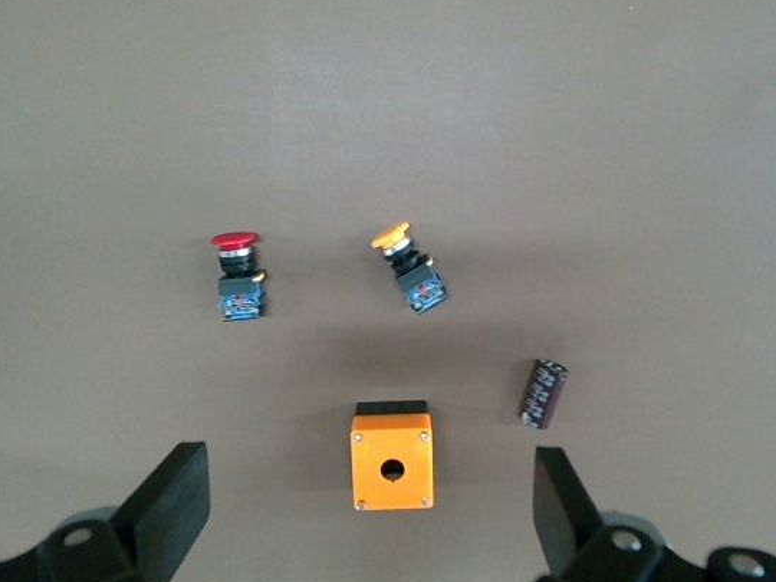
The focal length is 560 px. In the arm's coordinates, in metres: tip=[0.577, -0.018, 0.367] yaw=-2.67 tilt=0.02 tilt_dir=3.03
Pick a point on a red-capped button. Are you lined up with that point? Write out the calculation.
Red-capped button: at (232, 240)
Where the gripper would land: (391, 272)
Gap right in the image ≈ -0.142 m
Gap up in the image ≈ 0.034 m
Image right, in the arm's axes = (cos(yaw), sin(yaw)) = (cos(-2.67), sin(-2.67)) = (-0.891, -0.454)
Image up, in the arm's axes = (-sin(yaw), cos(yaw)) = (0.454, -0.891)
Move = gap right * image right + gap up * image up = -0.142 * (-0.891, -0.454) + 0.034 * (0.454, -0.891) = (0.142, 0.034) m
New position = tip + move = (0.577, -0.018) + (0.142, 0.034) = (0.719, 0.016) m
Length of the move = sqrt(0.142^2 + 0.034^2) = 0.146 m
Lined up (within 0.02 m)? 0.146 >= 0.02, so no
